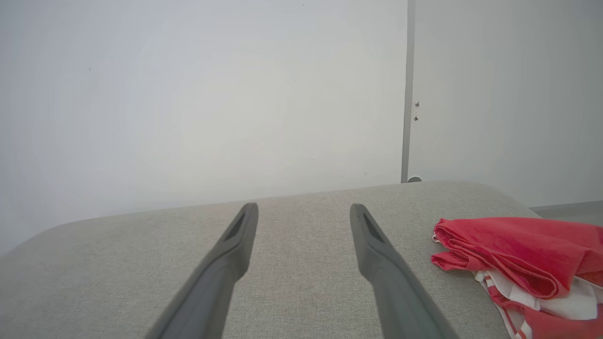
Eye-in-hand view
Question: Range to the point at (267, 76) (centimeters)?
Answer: 57.5 cm

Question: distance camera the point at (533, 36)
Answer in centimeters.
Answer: 52.8 cm

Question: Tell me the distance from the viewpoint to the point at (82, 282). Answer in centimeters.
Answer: 33.6 cm

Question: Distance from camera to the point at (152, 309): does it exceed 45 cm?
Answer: no

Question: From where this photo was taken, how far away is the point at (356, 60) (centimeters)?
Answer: 55.8 cm

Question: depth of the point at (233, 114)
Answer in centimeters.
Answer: 61.6 cm

